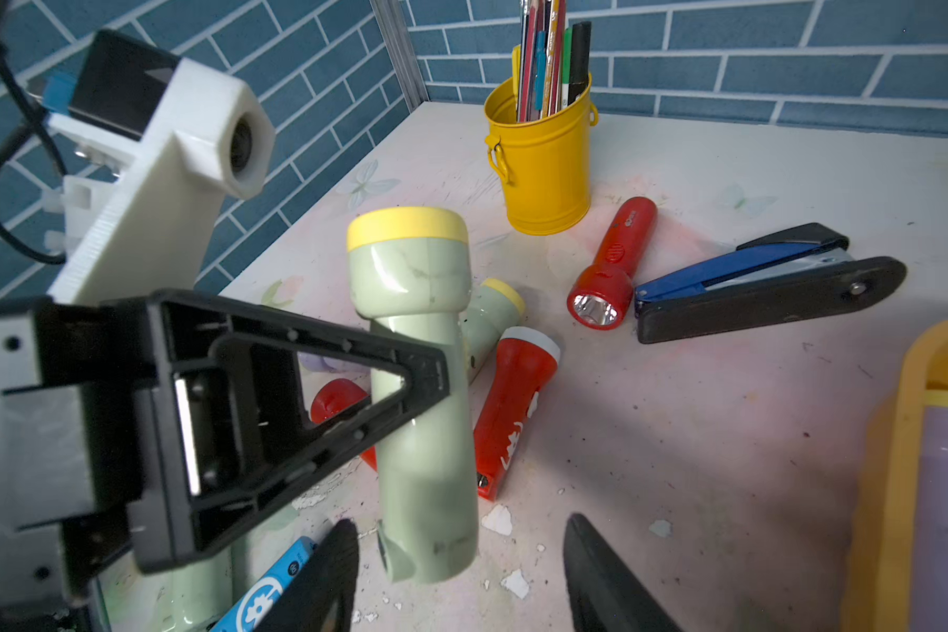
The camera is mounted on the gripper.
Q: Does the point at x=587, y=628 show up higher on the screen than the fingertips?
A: No.
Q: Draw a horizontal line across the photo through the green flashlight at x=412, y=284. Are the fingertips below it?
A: Yes.
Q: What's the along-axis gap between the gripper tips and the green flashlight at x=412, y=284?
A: 0.04 m more.
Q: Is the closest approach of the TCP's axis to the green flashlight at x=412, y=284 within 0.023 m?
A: no
